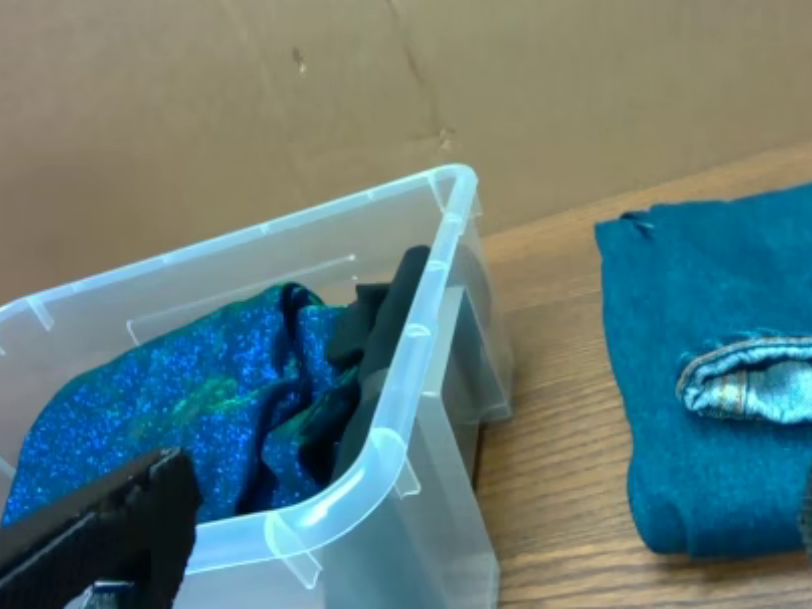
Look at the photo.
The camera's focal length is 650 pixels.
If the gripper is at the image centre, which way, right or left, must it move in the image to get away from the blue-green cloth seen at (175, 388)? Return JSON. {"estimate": "right"}
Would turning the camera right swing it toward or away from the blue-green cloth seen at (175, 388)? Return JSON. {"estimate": "away from"}
